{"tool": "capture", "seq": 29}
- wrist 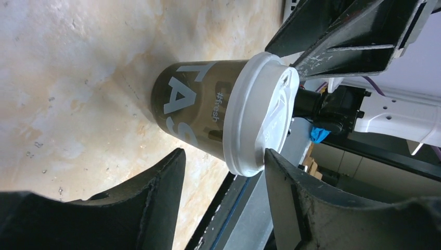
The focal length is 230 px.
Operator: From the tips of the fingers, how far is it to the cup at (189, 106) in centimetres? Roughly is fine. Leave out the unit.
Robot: 4
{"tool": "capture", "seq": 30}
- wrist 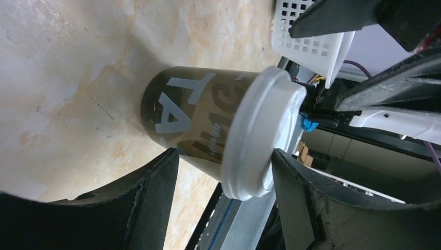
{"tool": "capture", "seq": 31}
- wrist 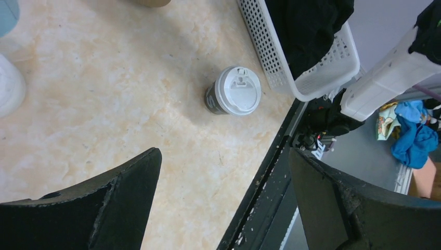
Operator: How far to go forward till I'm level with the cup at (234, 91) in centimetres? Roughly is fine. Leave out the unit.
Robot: 21
